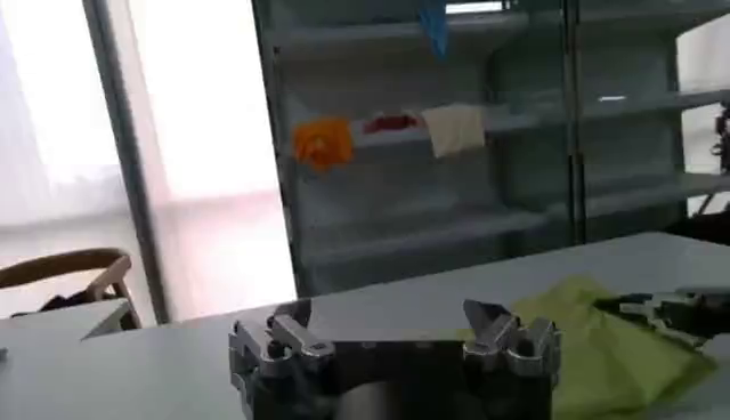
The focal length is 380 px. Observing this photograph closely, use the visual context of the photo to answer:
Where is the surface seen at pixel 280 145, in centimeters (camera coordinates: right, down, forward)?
(-24.7, -19.8, 107.9)

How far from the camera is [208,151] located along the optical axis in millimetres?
1693

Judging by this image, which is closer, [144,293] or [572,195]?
[572,195]

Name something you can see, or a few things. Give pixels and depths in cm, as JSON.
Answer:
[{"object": "shirt", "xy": [593, 341], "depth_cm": 43.8}]

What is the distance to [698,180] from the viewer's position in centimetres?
160.5

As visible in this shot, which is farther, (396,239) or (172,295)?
(172,295)

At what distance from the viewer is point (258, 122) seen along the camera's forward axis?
1.692m

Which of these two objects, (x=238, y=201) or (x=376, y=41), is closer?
(x=376, y=41)

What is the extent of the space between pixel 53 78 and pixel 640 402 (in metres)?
2.139

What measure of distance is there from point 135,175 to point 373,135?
1.136 metres

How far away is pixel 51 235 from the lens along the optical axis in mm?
1667

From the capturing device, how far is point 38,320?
77.2 cm

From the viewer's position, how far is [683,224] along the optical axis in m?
1.665

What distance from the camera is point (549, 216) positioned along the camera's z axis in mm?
1364

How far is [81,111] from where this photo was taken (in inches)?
63.50

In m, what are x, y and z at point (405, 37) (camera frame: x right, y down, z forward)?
(0.131, -0.592, 1.250)

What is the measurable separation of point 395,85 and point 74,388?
4.732 ft

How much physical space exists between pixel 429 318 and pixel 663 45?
205.5 centimetres
